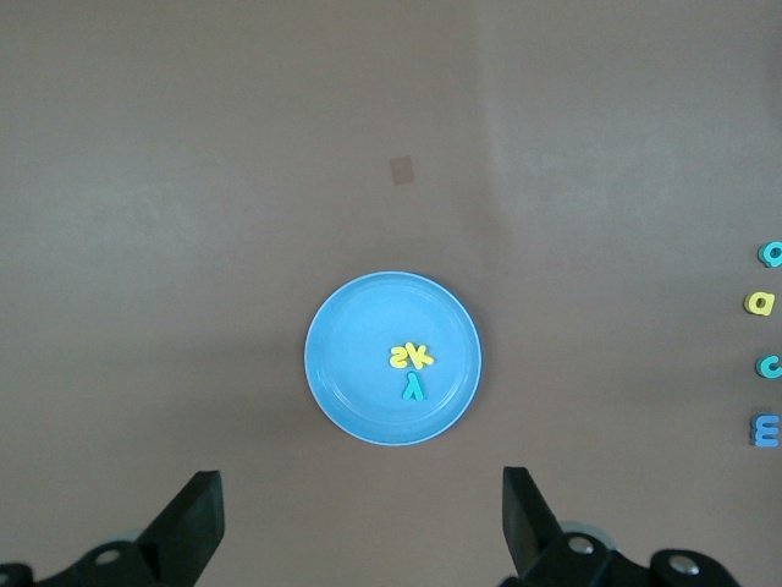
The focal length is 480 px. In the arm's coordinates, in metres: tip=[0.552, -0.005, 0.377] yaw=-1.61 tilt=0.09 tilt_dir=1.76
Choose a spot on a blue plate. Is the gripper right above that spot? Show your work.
Blue plate: at (386, 404)
Where the gripper would land: (414, 317)
Error right in the image: about -0.034 m
Error up in the image: about -0.101 m
Image right, in the arm's axes = (cos(yaw), sin(yaw)) = (cos(-1.61), sin(-1.61)) = (-0.039, -0.999)
Image up, in the arm's axes = (-sin(yaw), cos(yaw)) = (0.999, -0.039)
Move = error right * image right + error up * image up = -0.034 * (-0.039, -0.999) + (-0.101) * (0.999, -0.039) = (-0.100, 0.038) m
New position = tip + move = (0.552, -0.005) + (-0.100, 0.038) = (0.452, 0.033) m
Distance to move = sqrt((-0.100)^2 + 0.038^2) = 0.107 m
Lined up (within 0.02 m)? 0.107 >= 0.02, so no
